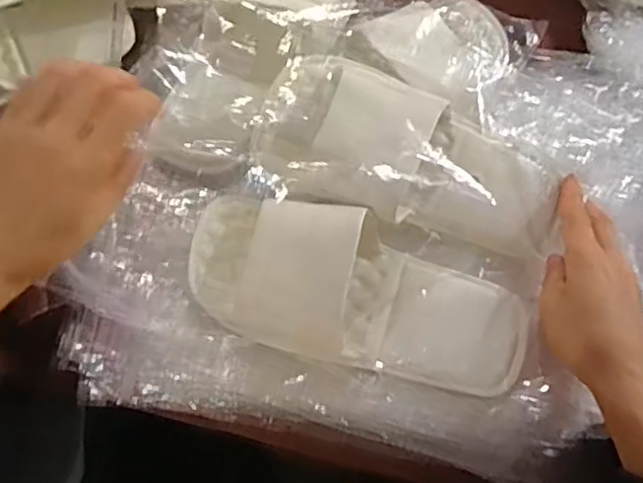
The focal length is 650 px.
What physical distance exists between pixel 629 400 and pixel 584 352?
37 mm

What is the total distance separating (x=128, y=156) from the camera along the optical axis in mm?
385

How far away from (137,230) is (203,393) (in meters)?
0.13

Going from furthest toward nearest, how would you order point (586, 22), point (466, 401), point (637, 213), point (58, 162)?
1. point (586, 22)
2. point (637, 213)
3. point (466, 401)
4. point (58, 162)

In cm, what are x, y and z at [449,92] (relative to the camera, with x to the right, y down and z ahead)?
(9.5, -11.1, 48.2)

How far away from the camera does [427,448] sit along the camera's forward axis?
0.41 m

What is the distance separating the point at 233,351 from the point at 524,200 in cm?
23.4

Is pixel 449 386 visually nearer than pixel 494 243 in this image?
Yes

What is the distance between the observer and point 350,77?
1.453ft

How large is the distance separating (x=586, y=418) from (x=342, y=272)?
0.19 metres

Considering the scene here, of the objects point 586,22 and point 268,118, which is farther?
point 586,22

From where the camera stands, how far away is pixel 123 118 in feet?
1.20

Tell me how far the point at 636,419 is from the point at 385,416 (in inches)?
5.75

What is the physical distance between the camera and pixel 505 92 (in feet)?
1.64

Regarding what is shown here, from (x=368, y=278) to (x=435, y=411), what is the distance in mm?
98

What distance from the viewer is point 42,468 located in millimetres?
1137

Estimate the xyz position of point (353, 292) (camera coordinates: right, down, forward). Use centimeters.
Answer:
(2.1, 3.5, 44.1)

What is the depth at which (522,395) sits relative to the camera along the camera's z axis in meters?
0.43

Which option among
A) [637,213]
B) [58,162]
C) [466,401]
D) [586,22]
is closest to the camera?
[58,162]

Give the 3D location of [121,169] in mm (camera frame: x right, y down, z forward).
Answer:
(-118, -43, 383)

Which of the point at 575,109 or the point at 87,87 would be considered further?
the point at 575,109

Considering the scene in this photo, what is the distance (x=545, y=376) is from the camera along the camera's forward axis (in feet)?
1.42

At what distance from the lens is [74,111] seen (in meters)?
0.35
